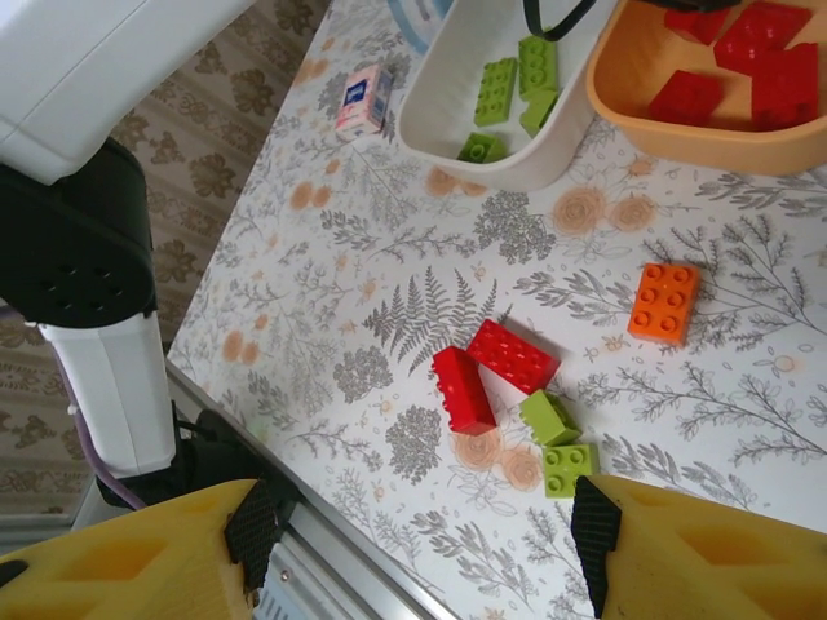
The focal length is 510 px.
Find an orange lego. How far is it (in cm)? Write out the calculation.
Position in the image: (667, 289)
Opposite edges: (654, 339), (673, 266)
Size in pixels = √((673 − 654)² + (339 − 266)²) = 75 px
Physical size ≈ 4.9 cm
Distance = focal length × physical size ÷ size in pixels = 510 × 4.9 ÷ 75 = 33.3 cm
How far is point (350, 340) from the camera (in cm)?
49.5
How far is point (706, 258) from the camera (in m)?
0.32
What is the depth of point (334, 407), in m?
0.48
